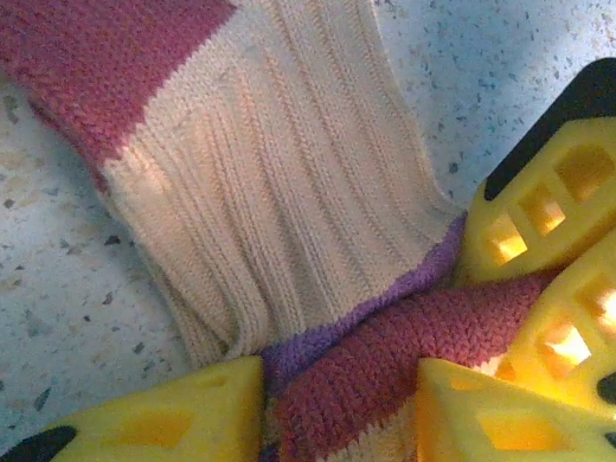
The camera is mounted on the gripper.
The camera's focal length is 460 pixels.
> camera-to-spot at pixel <385, 85> minus camera-to-tan sock near <283, 167>?
Approximately 2.1 cm.
> In terms of distance to the camera, which is greater: the spot at pixel <72, 440> or the spot at pixel <194, 209>?
I'd go with the spot at pixel <194, 209>.
> How far is it from the spot at pixel <194, 209> over to the tan sock near <283, 167>?
About 2.1 cm apart.
> what depth is the spot at pixel <250, 459> at
Somewhere near 8.2 cm.
> the depth at the spot at pixel <292, 263>?
Somewhere near 9.5 cm.
> Which is farther away in this picture, the spot at pixel <301, 365> or the spot at pixel <492, 100>?
That's the spot at pixel <492, 100>.
> Work out how far the spot at pixel <492, 100> is from the spot at pixel <72, 440>.
About 13.5 cm apart.
